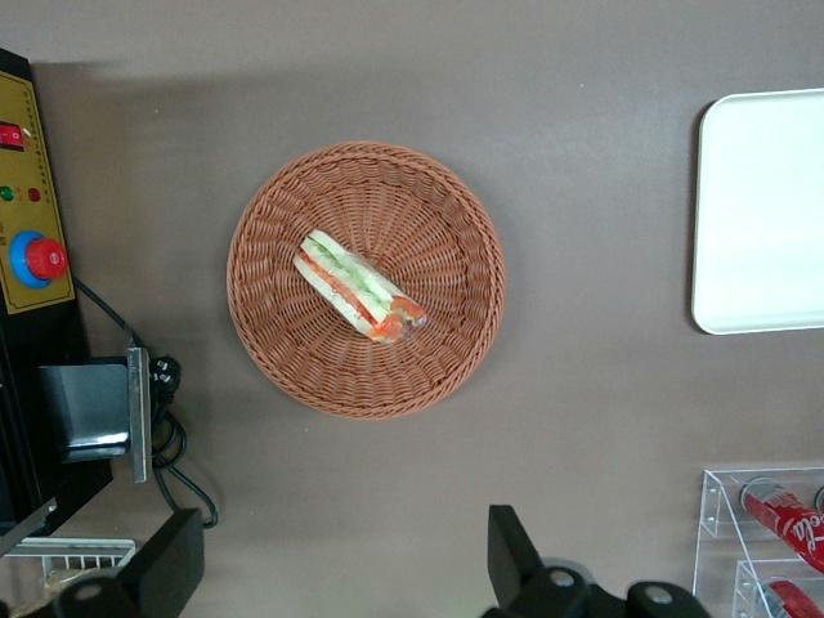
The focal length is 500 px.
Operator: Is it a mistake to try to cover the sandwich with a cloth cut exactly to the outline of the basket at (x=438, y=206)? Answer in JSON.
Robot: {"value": "no"}
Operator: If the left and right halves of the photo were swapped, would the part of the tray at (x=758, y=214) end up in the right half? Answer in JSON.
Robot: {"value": "no"}
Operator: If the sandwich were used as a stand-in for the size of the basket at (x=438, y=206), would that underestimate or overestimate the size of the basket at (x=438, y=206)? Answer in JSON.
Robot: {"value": "underestimate"}
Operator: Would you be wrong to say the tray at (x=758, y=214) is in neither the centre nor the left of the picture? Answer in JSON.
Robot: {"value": "no"}
